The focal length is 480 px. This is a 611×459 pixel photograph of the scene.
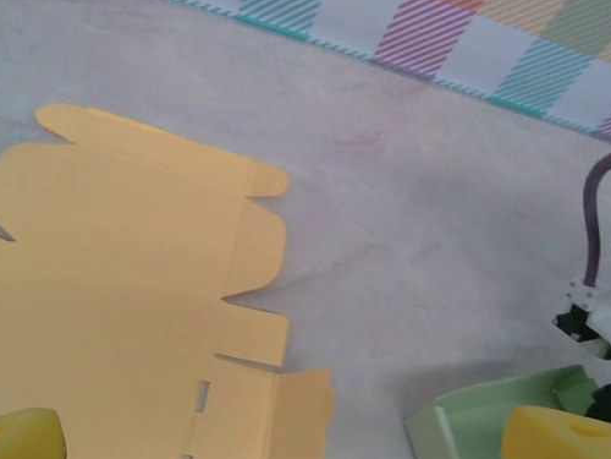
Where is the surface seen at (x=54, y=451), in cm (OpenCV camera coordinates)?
(-4.8, 4.2, 8.6)

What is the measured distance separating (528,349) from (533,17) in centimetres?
39.5

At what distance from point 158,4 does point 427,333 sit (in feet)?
1.40

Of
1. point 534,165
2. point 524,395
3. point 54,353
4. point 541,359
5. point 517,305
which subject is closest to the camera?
point 54,353

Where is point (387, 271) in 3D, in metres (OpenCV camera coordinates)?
(0.068, 0.035, 0.403)

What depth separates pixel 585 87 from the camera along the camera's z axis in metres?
0.66

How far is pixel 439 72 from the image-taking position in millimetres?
635

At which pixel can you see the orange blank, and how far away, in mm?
[115,324], 294 mm

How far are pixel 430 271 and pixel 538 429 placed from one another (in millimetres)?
345

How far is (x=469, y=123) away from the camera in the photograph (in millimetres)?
585

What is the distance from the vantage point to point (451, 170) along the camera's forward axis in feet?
1.69

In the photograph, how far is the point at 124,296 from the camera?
30.7 cm

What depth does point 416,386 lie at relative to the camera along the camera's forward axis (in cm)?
34.7

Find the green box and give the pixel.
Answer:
[469, 447]

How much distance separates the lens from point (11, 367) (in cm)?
25.8

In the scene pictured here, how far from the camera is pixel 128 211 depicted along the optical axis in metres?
0.35

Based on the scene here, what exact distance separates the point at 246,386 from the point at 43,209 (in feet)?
0.60

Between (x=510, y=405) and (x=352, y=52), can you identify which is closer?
(x=510, y=405)

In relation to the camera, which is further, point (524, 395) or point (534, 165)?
point (534, 165)
